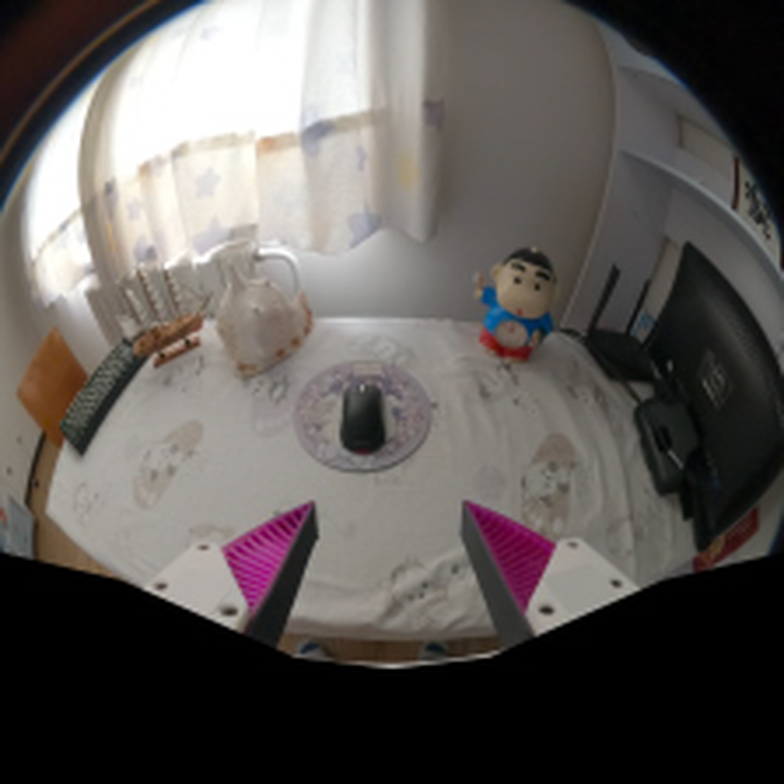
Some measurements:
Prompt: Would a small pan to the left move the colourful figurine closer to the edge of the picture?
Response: yes

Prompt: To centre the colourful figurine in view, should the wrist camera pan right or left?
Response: right

